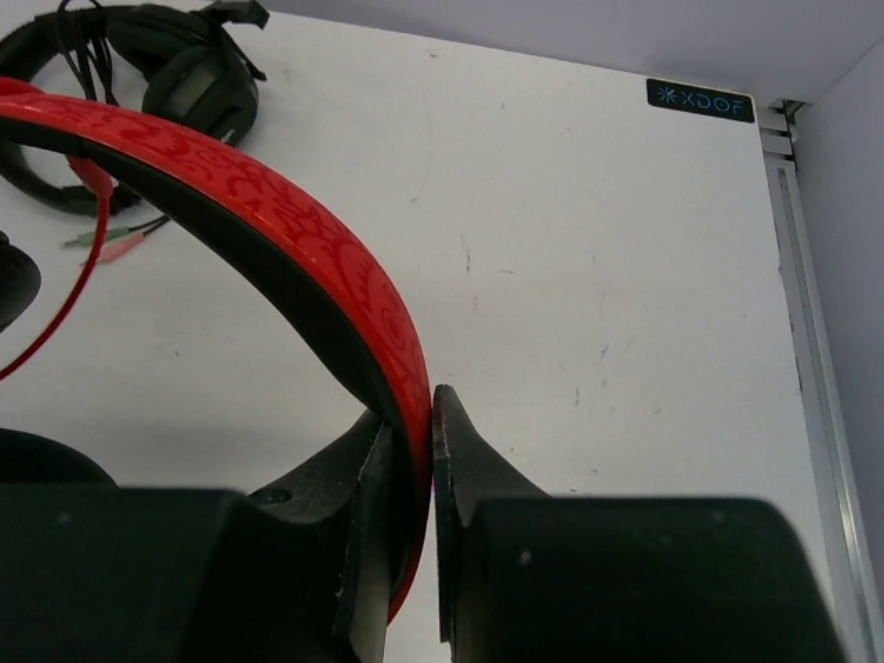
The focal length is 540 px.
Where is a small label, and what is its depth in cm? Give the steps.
Pixel: (665, 95)
Opposite edges: (647, 91), (754, 110)
Size in pixels = √((754 - 647)² + (110 - 91)²) = 109 px
Real size ≈ 11.0 cm
Distance from the camera = focal length × real size / size in pixels = 540 × 11.0 / 109 = 54.5 cm
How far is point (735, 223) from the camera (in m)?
0.48
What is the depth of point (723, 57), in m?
0.51
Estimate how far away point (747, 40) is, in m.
0.49
